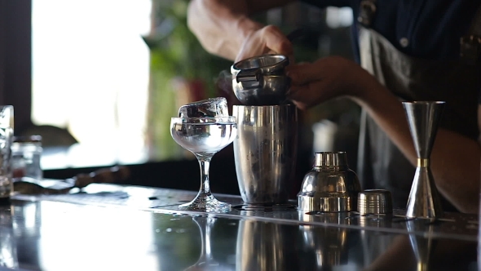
The distance between the lens and the metal jigger is 1.30 m.
The coupe glass @ column 204, row 150 sits 1.38 m from the camera.
Measured from the camera, the small metal shaker cup is 1.42 m away.
A straight line from the coupe glass @ column 204, row 150 to the metal jigger @ column 423, row 150 would be 0.29 m long.
The depth gap between the spot at column 218, row 123 and the farther spot at column 86, row 179 is 0.30 m.
In camera coordinates, the spot at column 275, row 80 has a depth of 1.40 m.
Between the small metal shaker cup @ column 265, row 152 and the spot at column 86, row 179, the distance is 0.38 m.
